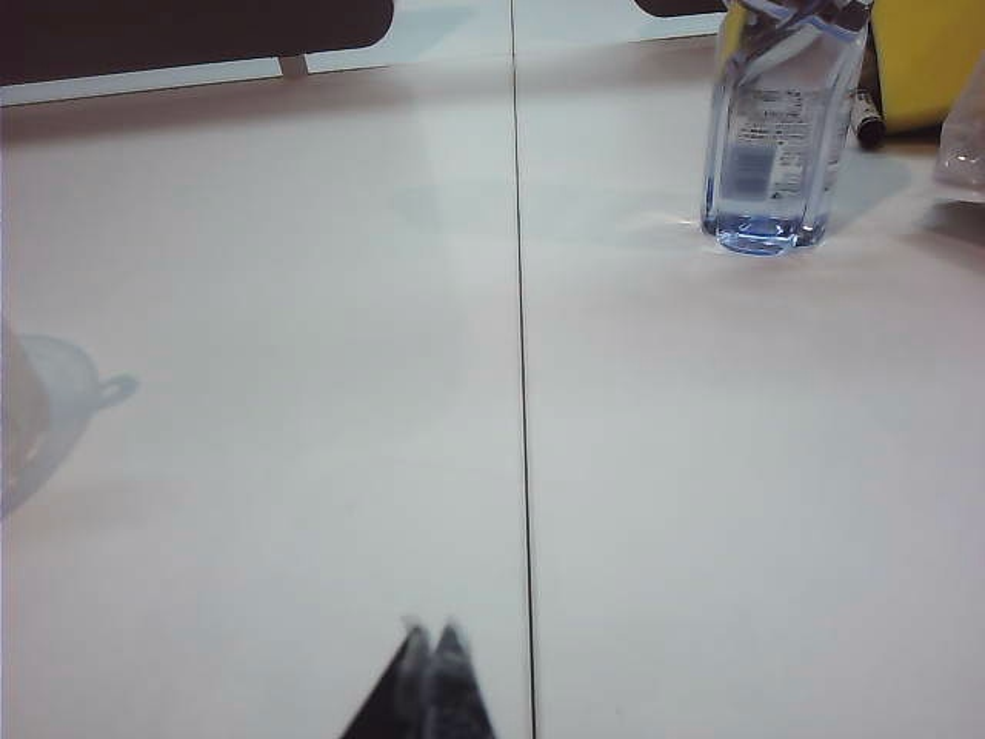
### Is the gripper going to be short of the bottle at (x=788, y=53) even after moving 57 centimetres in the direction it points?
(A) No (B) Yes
(A)

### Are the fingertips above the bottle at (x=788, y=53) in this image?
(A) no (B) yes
(A)

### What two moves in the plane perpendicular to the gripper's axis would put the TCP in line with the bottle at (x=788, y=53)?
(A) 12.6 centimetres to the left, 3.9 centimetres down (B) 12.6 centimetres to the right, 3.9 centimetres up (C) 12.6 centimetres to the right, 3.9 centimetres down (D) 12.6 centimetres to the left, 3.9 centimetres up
(B)

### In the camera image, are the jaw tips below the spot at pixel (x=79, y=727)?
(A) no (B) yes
(A)

